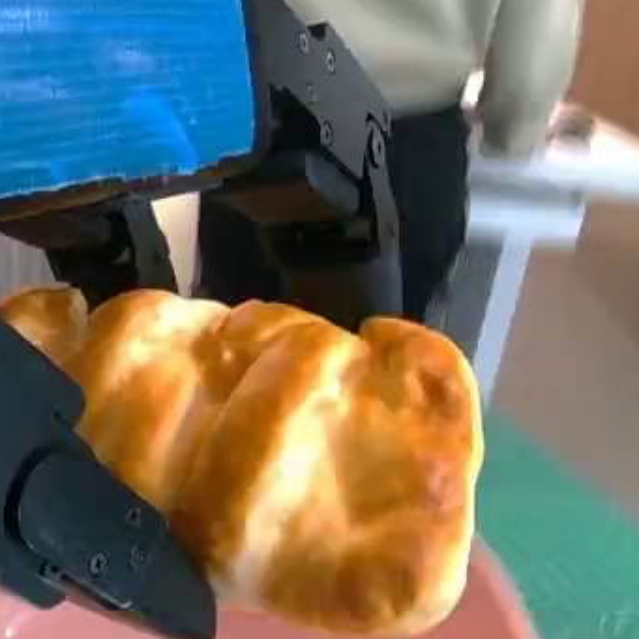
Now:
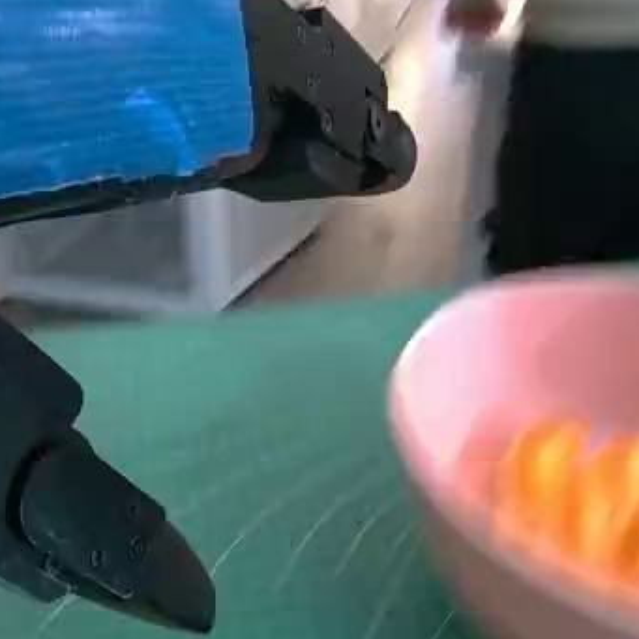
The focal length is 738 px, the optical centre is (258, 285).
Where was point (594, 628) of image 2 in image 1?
out of view
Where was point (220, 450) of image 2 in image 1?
out of view
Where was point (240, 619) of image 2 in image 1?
out of view
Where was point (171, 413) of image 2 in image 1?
out of view
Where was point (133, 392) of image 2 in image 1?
out of view
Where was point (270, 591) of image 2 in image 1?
out of view
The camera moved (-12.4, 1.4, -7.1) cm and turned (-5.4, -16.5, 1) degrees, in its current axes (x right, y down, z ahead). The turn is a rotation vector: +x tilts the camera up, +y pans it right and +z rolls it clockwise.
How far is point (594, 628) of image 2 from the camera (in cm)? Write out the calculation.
Match in image 1: out of view, so can't triangulate
Depth by eye ≈ 19.4 cm
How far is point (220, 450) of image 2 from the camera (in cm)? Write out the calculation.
Match in image 1: out of view, so can't triangulate
Depth by eye ≈ 38.1 cm
